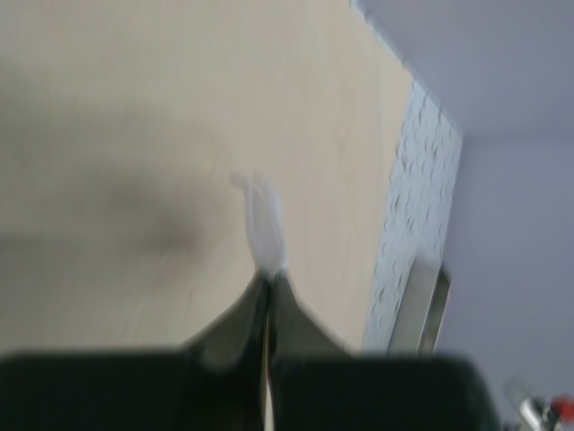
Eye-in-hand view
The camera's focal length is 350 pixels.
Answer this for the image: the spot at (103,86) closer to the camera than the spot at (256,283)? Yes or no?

no

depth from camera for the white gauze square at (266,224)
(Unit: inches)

about 5.5 in

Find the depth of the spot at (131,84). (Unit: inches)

about 6.4 in

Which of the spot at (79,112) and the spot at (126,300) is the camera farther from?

the spot at (126,300)

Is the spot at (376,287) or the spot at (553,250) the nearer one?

the spot at (376,287)

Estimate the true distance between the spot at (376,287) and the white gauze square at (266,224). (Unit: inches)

about 14.9 in

